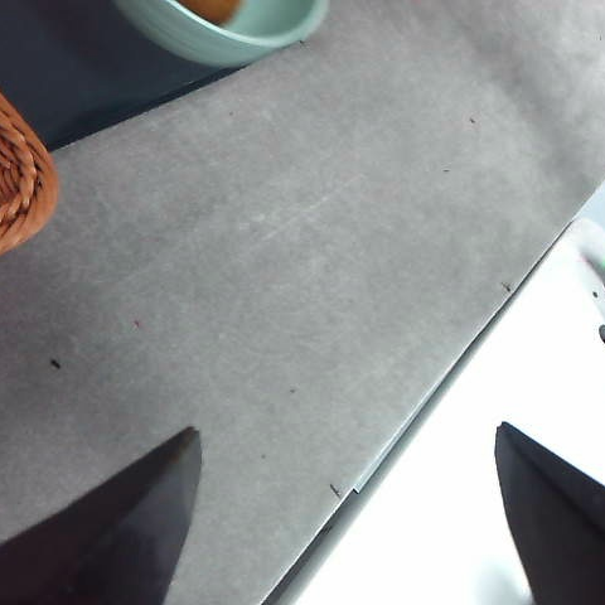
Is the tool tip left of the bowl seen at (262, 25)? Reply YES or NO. NO
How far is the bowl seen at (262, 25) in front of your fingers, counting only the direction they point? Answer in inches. Roughly 13.6 in ahead of the tips.
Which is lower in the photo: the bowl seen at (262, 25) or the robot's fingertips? In the photo, the robot's fingertips appear lower than the bowl seen at (262, 25).
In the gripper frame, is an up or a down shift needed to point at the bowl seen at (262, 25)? Move up.
